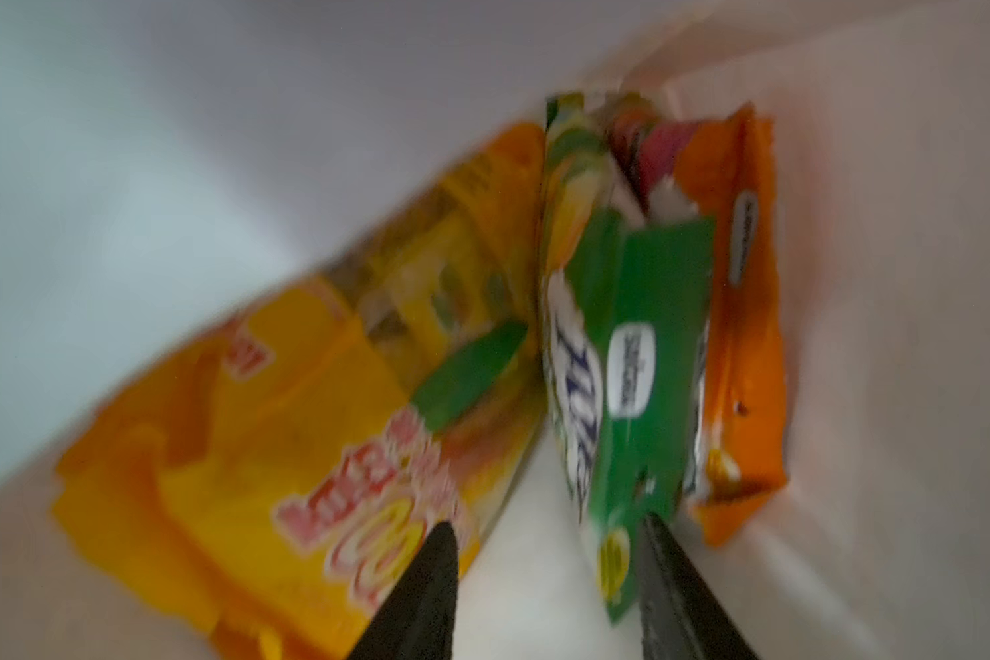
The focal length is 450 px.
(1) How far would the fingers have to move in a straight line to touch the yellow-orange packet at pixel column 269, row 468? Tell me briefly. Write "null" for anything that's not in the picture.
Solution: Around 75 mm to the yellow-orange packet at pixel column 269, row 468.
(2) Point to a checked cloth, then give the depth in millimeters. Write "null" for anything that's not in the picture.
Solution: null
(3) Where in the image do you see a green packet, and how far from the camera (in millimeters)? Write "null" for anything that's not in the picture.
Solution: column 643, row 358, 124 mm
